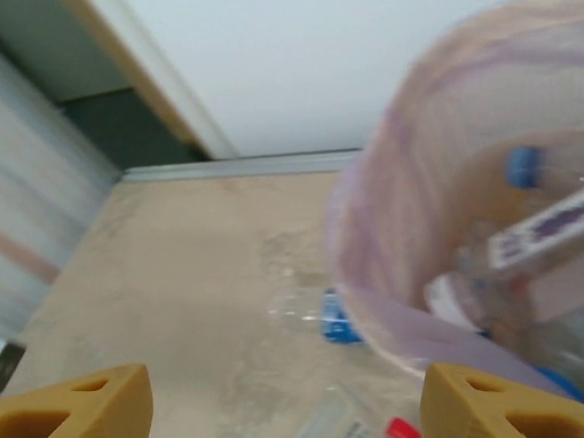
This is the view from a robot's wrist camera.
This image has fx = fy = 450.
| viewer distance to the purple-labelled bottle @ x=567, y=225 | 9.6 in. |
| sideways alignment to the purple-labelled bottle @ x=567, y=225 | 6.0 in right. |
